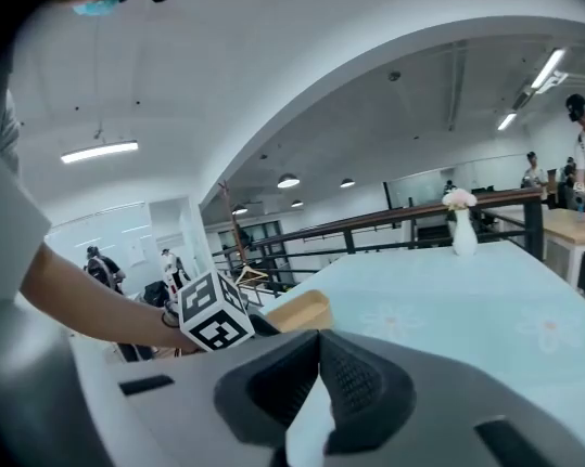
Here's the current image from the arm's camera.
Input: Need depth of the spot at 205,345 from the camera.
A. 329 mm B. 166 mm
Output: B
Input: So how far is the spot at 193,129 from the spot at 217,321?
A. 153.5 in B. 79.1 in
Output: A
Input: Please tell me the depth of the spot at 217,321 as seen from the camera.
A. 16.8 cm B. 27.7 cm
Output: A
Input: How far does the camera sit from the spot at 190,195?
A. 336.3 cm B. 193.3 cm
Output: A
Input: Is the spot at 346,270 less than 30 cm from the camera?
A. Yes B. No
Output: B
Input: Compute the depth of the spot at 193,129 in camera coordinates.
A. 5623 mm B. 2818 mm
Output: B
